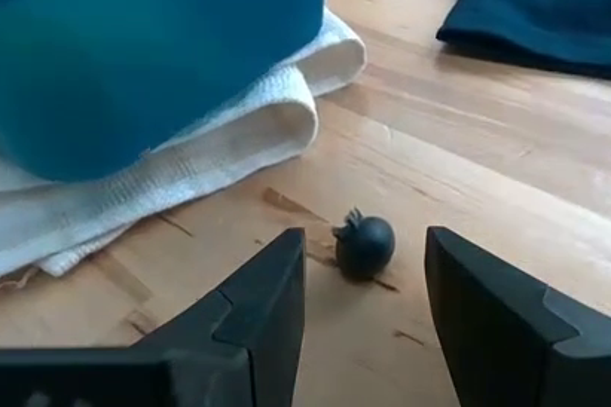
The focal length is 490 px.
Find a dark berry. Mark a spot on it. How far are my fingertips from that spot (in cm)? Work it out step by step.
Where the fingertips would meet: at (373, 247), depth ≈ 10.9 cm
Dark berry: at (364, 242), depth ≈ 11.5 cm
Forward = object depth − fingertip depth = 11.5 − 10.9 = 0.6 cm
Right of the fingertips ≈ -0.2 cm
Down from the fingertips ≈ 0.0 cm
Total distance = √(forward² + right² + down²) = √(0.6² + (-0.2)² + 0.0²) = 0.6 cm
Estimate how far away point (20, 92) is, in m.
0.098
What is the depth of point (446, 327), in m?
0.092
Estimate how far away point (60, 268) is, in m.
0.121
